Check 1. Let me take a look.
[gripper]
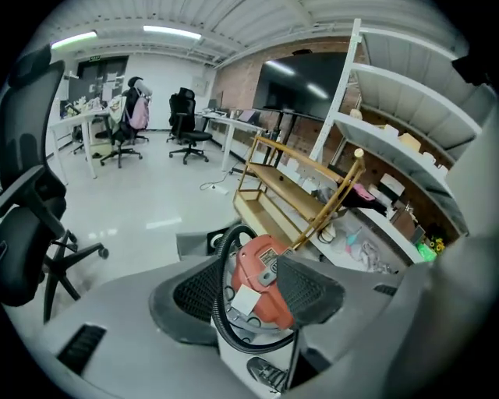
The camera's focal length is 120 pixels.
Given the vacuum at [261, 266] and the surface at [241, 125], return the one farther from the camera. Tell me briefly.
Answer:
Looks like the surface at [241, 125].
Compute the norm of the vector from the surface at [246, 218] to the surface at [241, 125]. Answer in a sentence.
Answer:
The distance is about 50.5 inches.
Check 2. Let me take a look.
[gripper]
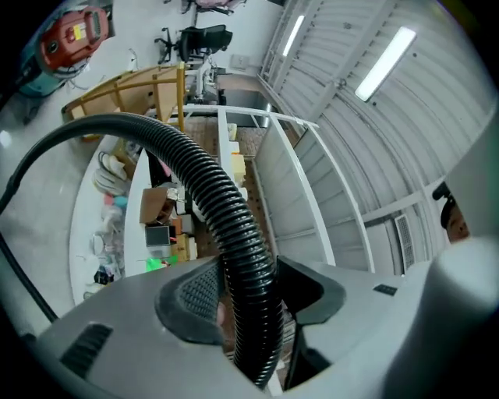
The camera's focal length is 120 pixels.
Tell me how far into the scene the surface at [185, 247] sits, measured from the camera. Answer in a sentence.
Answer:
That's 27.4 inches.
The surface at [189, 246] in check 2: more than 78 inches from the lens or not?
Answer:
nope
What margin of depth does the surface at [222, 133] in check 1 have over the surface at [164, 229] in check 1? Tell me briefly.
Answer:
Looks like 86.6 inches.
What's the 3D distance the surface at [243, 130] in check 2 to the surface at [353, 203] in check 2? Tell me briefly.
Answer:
Approximately 68.0 inches.
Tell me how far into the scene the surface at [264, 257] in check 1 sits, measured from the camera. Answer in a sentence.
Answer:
I'd estimate 12.6 inches.
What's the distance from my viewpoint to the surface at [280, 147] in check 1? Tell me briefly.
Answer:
Maybe 26.0 inches.
